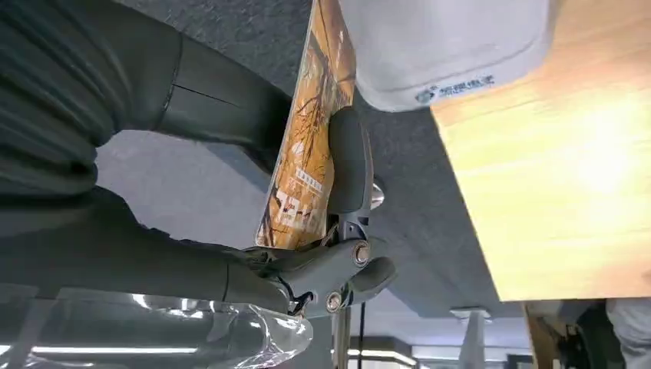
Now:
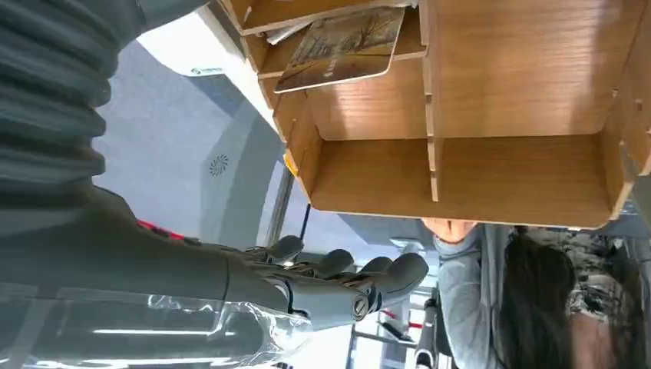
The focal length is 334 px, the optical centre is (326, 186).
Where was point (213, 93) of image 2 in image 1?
[255, 177]
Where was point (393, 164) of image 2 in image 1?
out of view
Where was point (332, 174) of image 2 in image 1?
out of view
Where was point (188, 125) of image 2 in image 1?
[228, 215]
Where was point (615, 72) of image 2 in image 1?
out of view
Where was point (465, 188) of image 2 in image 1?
out of view
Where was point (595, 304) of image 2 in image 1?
out of view
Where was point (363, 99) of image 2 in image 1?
out of view
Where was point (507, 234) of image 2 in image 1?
out of view
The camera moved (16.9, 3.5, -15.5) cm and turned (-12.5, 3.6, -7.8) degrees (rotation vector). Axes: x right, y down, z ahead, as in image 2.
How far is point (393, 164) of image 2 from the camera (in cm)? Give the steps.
Same point in image 1: out of view, so can't triangulate
Depth ≈ 24.8 cm
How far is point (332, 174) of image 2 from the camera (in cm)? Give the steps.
Same point in image 1: out of view, so can't triangulate
Depth ≈ 26.5 cm
